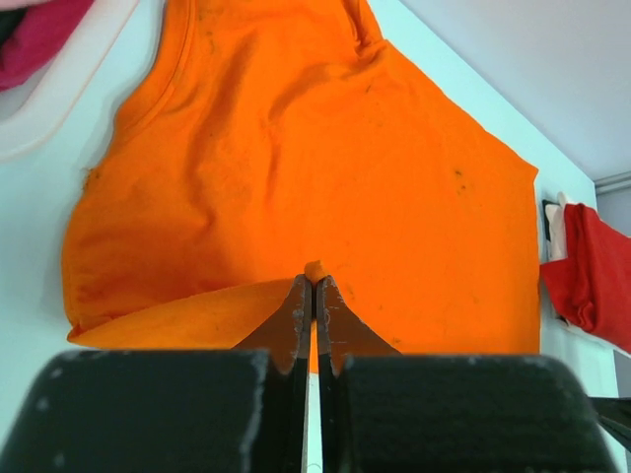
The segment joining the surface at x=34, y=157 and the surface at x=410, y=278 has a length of 339 millimeters.
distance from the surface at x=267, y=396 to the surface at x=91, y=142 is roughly 269 millimeters
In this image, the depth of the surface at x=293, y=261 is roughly 323 millimeters.
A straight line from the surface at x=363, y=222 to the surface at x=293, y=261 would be 98 millimeters long.
